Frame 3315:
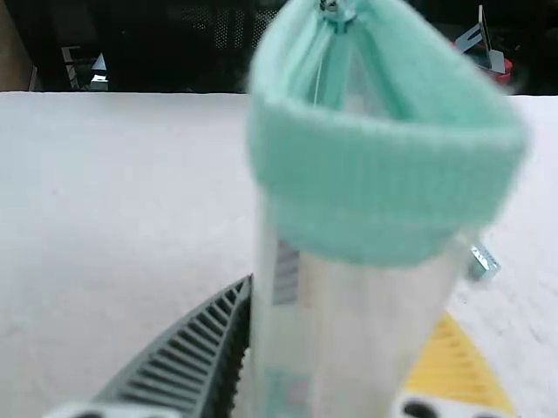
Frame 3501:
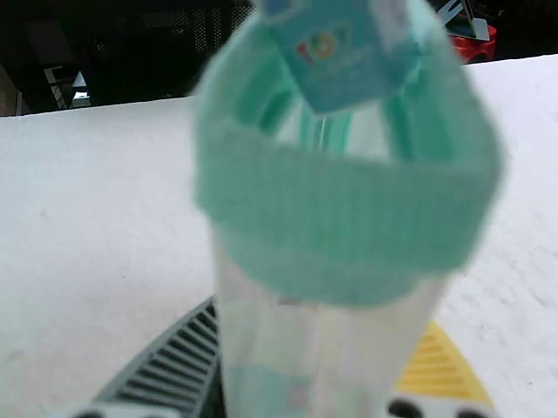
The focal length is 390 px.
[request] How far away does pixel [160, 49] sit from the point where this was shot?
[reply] around 56.0 centimetres
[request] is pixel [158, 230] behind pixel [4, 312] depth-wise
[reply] yes
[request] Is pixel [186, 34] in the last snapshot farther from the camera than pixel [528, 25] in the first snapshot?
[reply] no
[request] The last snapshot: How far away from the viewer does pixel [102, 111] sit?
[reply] around 43.8 centimetres
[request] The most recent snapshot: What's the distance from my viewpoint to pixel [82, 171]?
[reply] around 36.4 centimetres
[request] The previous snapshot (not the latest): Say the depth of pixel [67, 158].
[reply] around 35.8 centimetres
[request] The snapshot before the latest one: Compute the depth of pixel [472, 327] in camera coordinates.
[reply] around 28.3 centimetres
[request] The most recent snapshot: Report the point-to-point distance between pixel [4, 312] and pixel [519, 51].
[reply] around 191.9 centimetres
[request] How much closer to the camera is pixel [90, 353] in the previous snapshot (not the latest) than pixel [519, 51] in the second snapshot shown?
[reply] 137.3 centimetres
